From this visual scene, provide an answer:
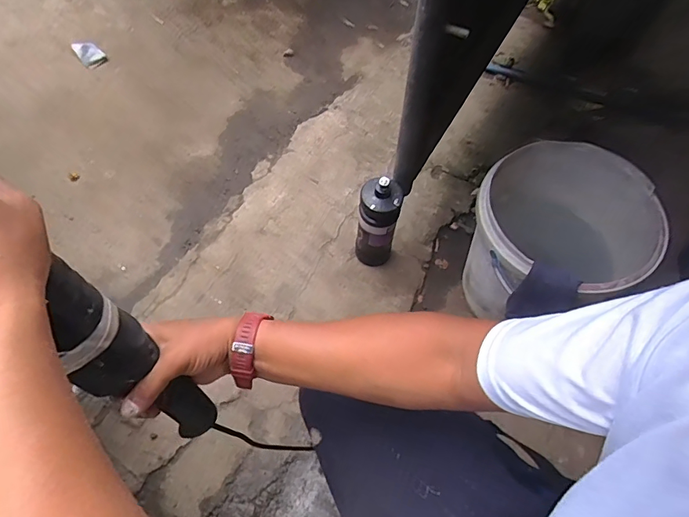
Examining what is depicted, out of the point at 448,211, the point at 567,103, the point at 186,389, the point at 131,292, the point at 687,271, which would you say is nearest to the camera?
the point at 186,389

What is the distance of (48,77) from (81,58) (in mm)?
111

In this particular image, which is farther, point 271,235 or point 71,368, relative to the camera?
point 271,235

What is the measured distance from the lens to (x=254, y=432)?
0.88 metres

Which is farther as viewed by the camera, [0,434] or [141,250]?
[141,250]

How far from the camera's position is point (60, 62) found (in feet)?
4.37

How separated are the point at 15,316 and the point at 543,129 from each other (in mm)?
1336

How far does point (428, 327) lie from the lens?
430 millimetres

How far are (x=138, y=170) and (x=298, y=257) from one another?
1.613 feet

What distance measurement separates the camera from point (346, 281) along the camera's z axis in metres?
1.02

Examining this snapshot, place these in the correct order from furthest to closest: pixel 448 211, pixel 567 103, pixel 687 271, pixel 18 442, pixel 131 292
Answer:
1. pixel 567 103
2. pixel 448 211
3. pixel 131 292
4. pixel 687 271
5. pixel 18 442

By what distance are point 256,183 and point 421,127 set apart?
20.00 inches

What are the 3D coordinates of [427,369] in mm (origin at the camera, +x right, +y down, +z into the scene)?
(78, 105, 430)

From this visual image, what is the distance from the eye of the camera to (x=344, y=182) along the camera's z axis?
114.8 cm

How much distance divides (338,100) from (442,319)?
98.6 cm

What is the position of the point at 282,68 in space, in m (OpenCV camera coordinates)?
(-0.183, -0.565, 1.348)

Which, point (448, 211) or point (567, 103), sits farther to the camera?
point (567, 103)

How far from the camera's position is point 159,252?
105.2 centimetres

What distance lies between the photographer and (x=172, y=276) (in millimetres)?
1019

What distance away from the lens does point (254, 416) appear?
887mm

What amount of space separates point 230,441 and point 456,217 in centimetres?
70.3

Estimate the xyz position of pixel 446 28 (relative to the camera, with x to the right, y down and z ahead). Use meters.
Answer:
(0.134, -0.302, 0.597)

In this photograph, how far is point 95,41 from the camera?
1.41 metres
